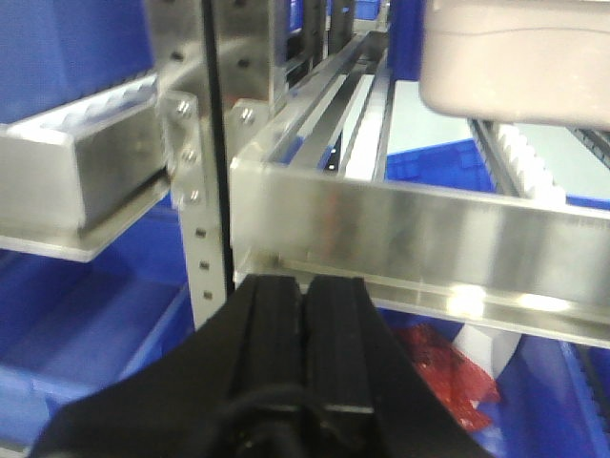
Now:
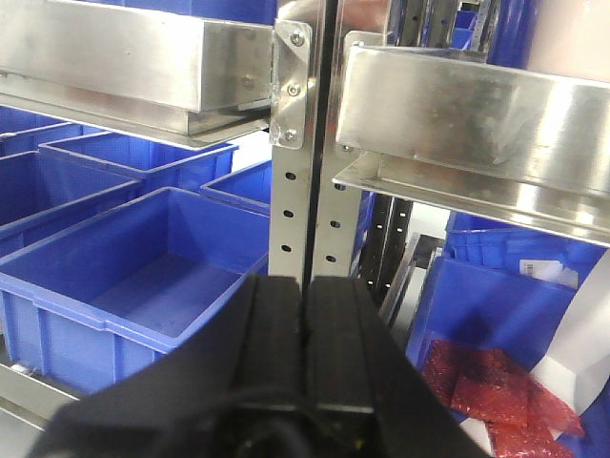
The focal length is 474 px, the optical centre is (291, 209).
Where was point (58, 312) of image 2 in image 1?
out of view
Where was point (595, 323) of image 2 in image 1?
hidden
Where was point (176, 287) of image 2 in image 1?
[109, 314]
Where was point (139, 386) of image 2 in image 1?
on the gripper
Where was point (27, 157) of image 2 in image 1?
out of view
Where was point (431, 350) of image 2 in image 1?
hidden
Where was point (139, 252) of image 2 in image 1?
[64, 282]
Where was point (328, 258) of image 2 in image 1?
hidden
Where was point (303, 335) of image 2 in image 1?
on the gripper
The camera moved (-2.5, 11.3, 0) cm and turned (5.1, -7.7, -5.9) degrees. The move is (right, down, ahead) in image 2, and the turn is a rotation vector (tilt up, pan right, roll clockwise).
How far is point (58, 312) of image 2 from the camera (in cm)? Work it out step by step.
Same point in image 1: out of view, so can't triangulate
Depth ≈ 67.9 cm
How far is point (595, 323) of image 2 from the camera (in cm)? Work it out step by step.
Same point in image 1: hidden, so can't triangulate
Depth ≈ 80.0 cm
